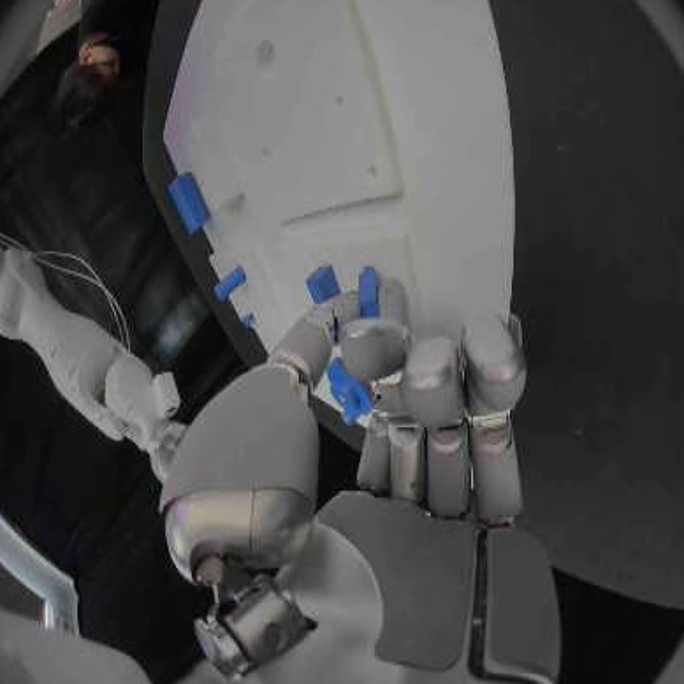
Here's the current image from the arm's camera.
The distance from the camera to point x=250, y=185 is 17.8 cm.
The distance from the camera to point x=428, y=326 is 13.9 cm.
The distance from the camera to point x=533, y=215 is 7.0 cm.
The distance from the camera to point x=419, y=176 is 9.4 cm.
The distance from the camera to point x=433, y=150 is 8.4 cm.
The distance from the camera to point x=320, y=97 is 9.2 cm.
